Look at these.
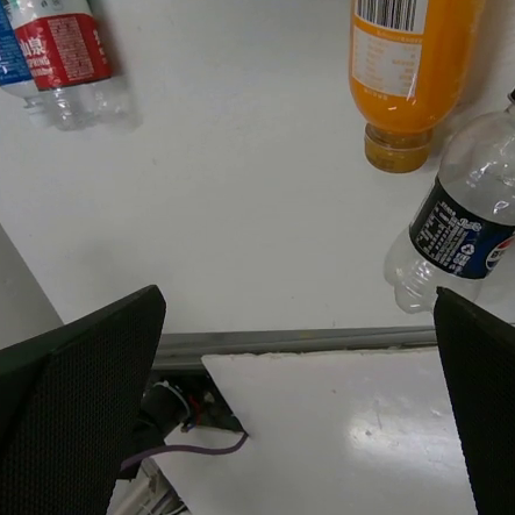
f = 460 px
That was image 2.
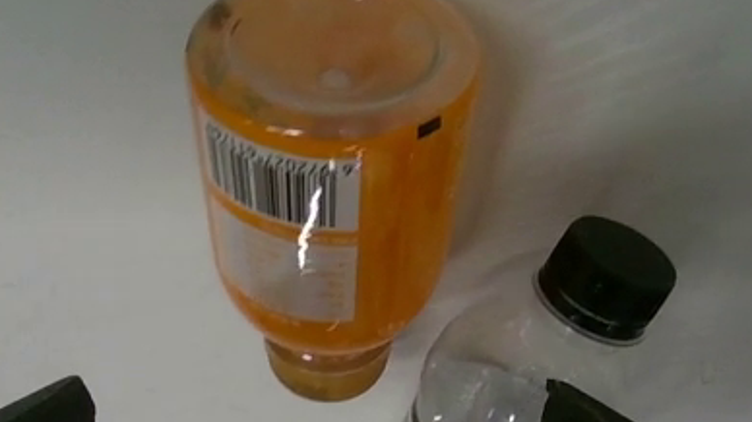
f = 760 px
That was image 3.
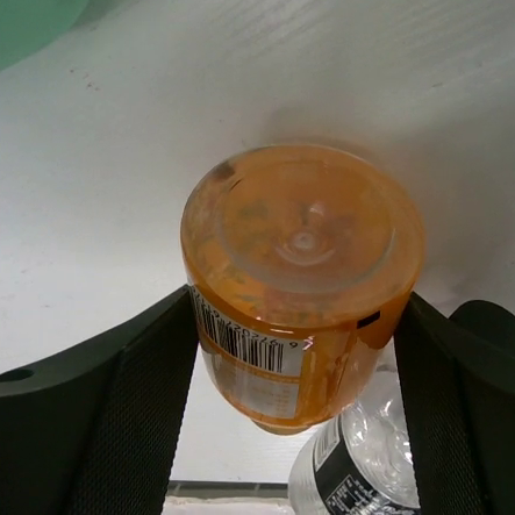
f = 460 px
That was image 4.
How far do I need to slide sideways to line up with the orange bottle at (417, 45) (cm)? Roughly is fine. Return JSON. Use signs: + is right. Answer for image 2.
{"right_cm": 5}
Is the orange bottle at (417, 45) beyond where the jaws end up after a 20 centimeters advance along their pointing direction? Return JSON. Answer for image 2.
{"estimate": false}
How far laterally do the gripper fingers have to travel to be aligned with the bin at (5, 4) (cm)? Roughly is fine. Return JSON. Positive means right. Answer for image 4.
{"right_cm": -6}
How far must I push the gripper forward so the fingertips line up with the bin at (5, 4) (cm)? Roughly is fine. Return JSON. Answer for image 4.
{"estimate_cm": 2}
